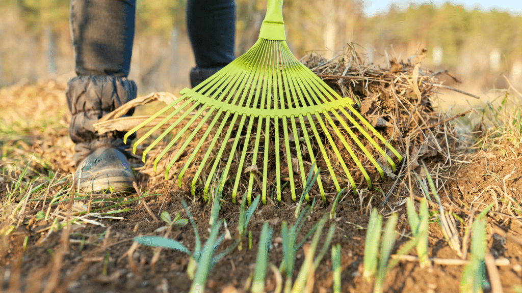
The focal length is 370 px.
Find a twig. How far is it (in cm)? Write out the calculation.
Position in the image: (449, 260)
Opposite edges: (390, 256), (510, 264)
Apparent size = sqrt((510 - 390)**2 + (264 - 256)**2) = 120 px
Actual size ~ 14.0 cm
Depth = focal length * actual size / apparent size = 370 * 14.0 / 120 = 43.2 cm
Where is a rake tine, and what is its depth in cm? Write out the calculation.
Position in the image: (255, 159)
Opposite edges: (248, 204), (260, 116)
Apparent size = sqrt((260 - 248)**2 + (204 - 116)**2) = 89 px
Actual size ~ 14.9 cm
Depth = focal length * actual size / apparent size = 370 * 14.9 / 89 = 61.9 cm
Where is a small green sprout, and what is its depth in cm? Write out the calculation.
Position in the image: (372, 244)
Opposite edges: (368, 281), (376, 208)
Apparent size = sqrt((376 - 368)**2 + (281 - 208)**2) = 73 px
Actual size ~ 7.9 cm
Depth = focal length * actual size / apparent size = 370 * 7.9 / 73 = 40.0 cm
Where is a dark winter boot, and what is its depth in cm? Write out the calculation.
Position in the image: (94, 145)
Opposite edges: (95, 76), (104, 192)
Apparent size = sqrt((104 - 95)**2 + (192 - 76)**2) = 116 px
Actual size ~ 22.6 cm
Depth = focal length * actual size / apparent size = 370 * 22.6 / 116 = 72.1 cm
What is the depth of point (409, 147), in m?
0.65
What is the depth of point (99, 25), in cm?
71.0
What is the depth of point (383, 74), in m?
0.70
